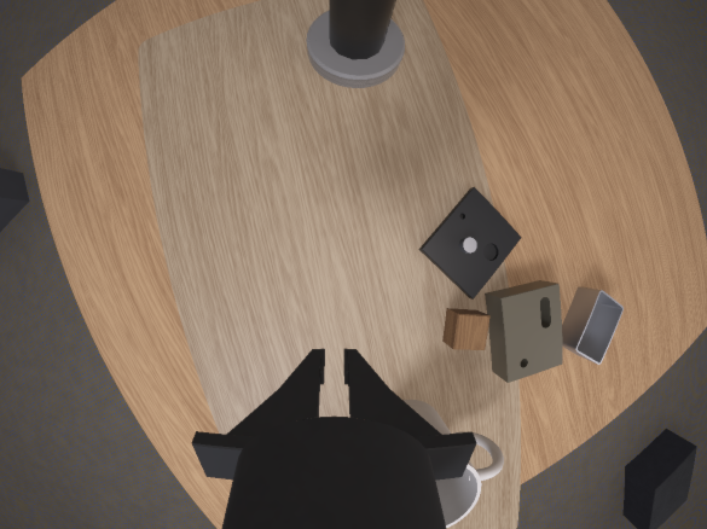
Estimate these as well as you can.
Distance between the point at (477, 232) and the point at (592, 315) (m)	0.177
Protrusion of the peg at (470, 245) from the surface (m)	0.010
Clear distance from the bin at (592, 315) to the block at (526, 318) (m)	0.017
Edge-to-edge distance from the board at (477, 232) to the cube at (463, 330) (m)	0.010
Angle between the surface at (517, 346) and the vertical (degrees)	90
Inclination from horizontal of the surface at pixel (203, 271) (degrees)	0
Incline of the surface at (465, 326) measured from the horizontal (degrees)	0
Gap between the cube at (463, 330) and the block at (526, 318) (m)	0.011
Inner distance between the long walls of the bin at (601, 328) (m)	0.042
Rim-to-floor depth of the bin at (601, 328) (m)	0.034
